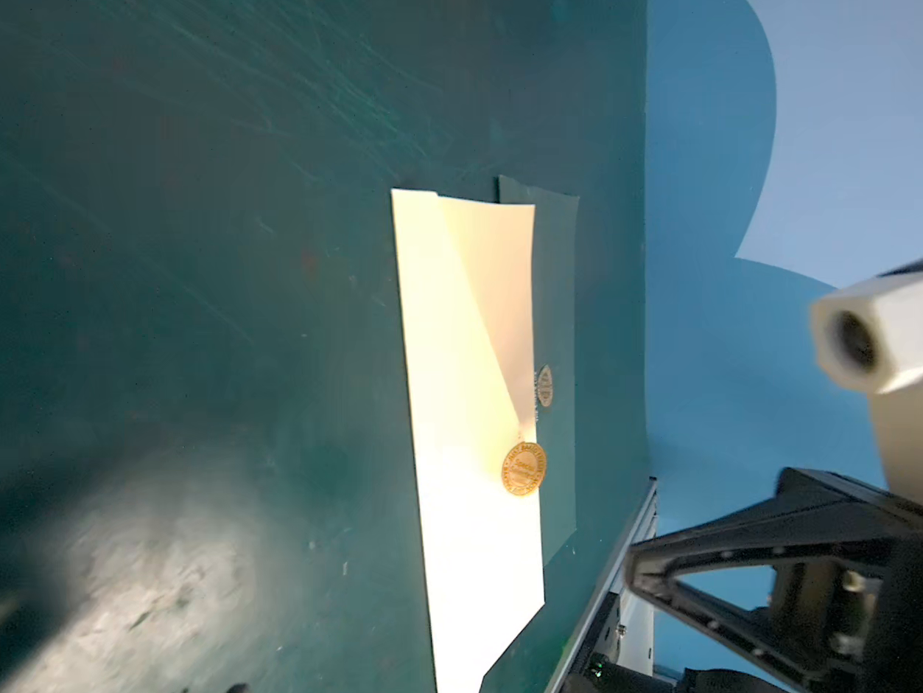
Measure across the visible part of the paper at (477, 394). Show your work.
Actual span ≈ 22.4 cm
Opposite edges: (462, 200), (499, 655)
Span in pixels = sqrt((499 - 462)^2 + (655 - 200)^2) = 457 px
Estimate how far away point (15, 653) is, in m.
0.10
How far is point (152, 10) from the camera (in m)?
0.11
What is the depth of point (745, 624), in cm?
19.1
